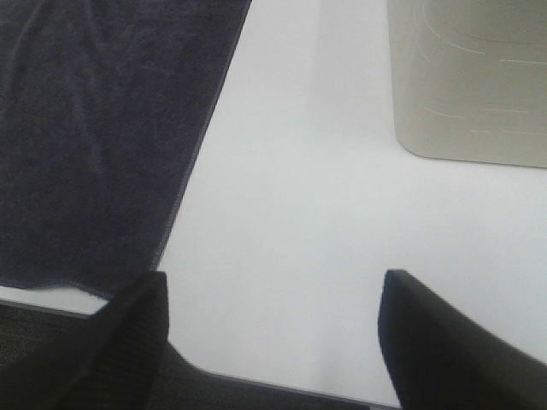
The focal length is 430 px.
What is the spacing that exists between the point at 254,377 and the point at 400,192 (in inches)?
7.70

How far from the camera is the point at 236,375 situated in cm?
29.8

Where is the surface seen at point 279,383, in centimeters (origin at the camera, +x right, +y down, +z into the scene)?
(0.4, 13.4, 29.8)

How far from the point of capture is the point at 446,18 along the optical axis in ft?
0.904

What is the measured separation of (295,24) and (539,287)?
0.366 meters

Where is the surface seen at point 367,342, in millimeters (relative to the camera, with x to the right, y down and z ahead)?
(69, 112, 315)

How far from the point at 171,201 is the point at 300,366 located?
178 mm

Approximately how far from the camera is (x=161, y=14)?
53.4 cm

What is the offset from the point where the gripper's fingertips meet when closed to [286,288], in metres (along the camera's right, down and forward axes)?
(0.010, 0.044, 0.207)

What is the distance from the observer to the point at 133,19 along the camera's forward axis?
52.7 centimetres

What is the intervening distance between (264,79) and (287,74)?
26mm

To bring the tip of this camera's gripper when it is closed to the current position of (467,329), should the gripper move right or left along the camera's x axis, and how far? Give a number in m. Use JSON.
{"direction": "right", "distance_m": 0.039}

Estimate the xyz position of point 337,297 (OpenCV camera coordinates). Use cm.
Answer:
(4.9, 8.4, 33.2)

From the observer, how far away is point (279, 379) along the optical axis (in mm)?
297

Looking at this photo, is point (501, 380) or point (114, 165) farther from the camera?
point (114, 165)

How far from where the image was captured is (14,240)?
1.181ft

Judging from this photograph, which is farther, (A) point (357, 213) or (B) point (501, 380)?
(A) point (357, 213)

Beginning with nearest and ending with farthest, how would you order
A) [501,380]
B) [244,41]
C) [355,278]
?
[501,380]
[355,278]
[244,41]

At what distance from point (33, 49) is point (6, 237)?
0.815 ft

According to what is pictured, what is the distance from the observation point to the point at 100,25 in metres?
0.518

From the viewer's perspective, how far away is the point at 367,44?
19.02 inches

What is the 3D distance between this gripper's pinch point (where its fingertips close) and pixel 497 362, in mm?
60

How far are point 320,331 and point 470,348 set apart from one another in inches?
9.74

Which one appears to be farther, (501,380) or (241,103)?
(241,103)

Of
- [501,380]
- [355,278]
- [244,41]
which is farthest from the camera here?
[244,41]

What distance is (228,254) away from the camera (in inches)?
13.60

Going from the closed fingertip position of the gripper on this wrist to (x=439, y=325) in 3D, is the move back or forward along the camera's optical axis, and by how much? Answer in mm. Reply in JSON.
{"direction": "back", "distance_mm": 33}
